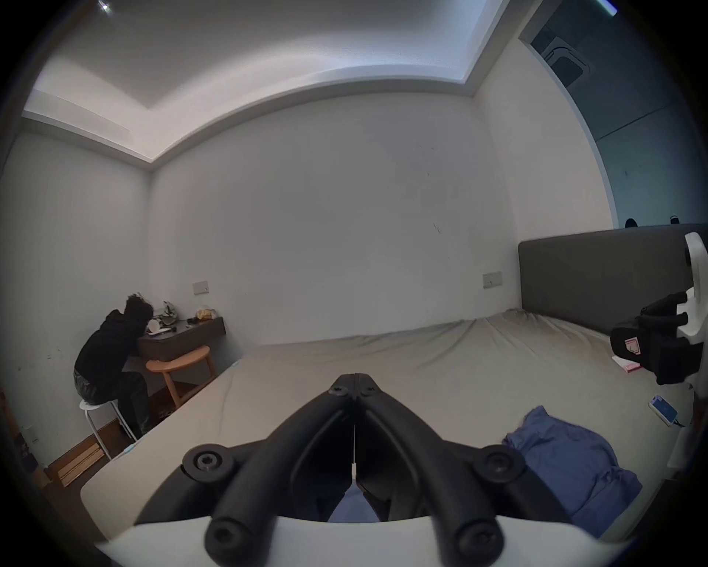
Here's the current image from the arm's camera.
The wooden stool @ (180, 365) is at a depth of 3 feet.
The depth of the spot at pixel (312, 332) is 4 feet.
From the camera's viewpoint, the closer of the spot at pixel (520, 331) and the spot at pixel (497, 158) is the spot at pixel (520, 331).
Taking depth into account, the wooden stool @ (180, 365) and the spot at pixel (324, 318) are 3 feet apart.
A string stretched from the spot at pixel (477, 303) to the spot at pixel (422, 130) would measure 4 feet.
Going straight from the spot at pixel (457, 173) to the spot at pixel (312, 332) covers 5 feet.
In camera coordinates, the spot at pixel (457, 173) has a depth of 4 feet.
